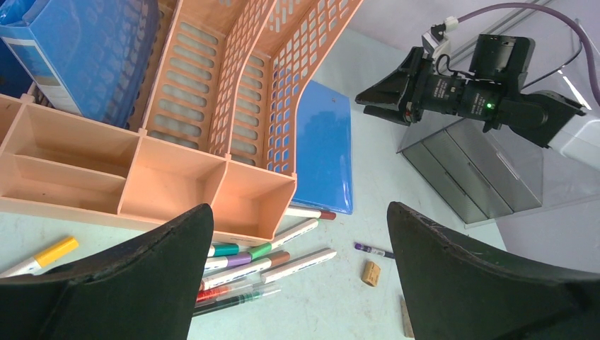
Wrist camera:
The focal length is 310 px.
Prompt: If you spun the picture half a turn, which of the eraser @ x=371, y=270 or the blue folder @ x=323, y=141 would sit higher in the frame?
Response: the eraser

Prompt: To push the blue folder toward the gripper, which side of it should your hand go on, right or left, as seen from the camera?
Response: right

Prompt: With y measured upward from the image's bottom edge, which of the blue folder or the eraser comes first when sorting by y ascending?
Response: the eraser

